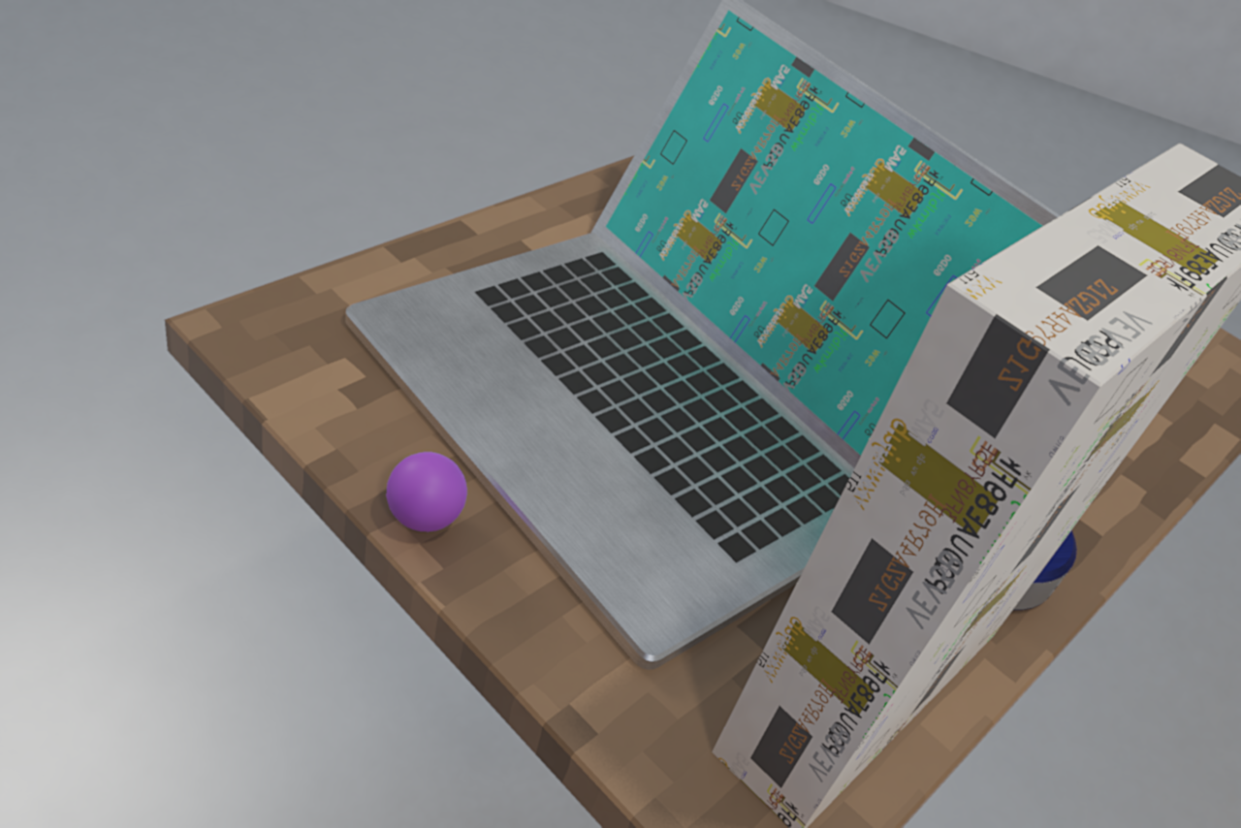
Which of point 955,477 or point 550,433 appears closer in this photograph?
point 955,477

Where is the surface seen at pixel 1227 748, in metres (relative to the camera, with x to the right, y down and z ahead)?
(0.840, 0.462, 1.557)

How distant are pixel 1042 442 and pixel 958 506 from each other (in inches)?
1.72

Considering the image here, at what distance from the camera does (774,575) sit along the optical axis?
2.064ft

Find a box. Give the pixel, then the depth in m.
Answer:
[985,468], 0.374 m

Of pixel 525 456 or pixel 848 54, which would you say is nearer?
pixel 525 456

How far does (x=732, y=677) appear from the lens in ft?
1.932

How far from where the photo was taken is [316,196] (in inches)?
80.52

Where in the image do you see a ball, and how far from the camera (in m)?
[427, 492], 0.588 m

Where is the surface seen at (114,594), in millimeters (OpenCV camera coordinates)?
(-619, 221, 1378)

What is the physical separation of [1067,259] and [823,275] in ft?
1.108

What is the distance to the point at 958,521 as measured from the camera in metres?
0.390

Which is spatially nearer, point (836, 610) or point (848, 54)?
point (836, 610)

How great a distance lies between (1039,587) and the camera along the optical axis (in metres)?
0.644

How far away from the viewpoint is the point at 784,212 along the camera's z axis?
73.3 centimetres

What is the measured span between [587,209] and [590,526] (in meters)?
0.332

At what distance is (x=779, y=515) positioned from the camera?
0.662m

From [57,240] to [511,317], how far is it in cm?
138.0

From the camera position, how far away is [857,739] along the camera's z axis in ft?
1.551
